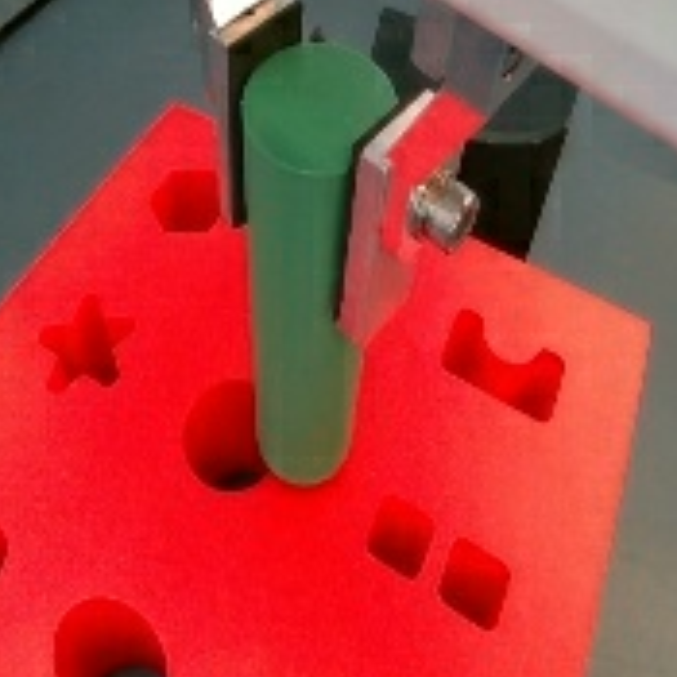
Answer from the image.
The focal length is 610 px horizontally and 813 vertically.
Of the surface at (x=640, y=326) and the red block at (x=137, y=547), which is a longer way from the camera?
The surface at (x=640, y=326) is the more distant one.
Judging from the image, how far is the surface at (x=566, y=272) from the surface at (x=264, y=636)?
Just about 8.8 in.
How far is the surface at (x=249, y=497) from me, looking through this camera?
Around 7.7 in.
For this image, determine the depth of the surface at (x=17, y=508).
I'd say 7.4 in.
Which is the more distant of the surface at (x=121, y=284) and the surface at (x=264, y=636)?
The surface at (x=121, y=284), I'd say.
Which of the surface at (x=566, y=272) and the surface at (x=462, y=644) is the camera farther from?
The surface at (x=566, y=272) lies farther out.
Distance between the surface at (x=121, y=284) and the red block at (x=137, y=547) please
Best guess: 3.5 in.
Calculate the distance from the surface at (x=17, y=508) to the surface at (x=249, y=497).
That's roughly 3.0 in.
